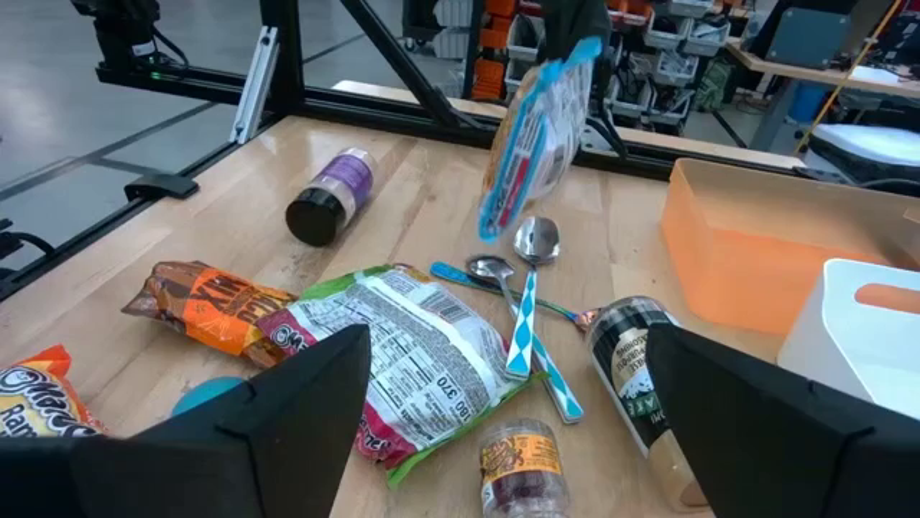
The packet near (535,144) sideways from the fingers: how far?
right: 1.5 in
